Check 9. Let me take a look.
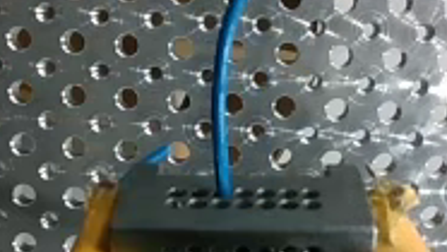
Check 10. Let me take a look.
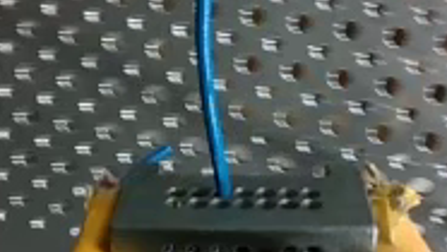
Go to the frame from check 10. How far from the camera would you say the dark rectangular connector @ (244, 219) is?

around 118 mm

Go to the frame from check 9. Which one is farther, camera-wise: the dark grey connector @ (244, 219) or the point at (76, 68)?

the point at (76, 68)

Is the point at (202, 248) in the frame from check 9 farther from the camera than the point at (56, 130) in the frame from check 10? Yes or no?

no

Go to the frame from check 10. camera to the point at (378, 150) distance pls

around 302 mm

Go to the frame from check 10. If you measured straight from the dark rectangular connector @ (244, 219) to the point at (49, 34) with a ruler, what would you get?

around 230 mm

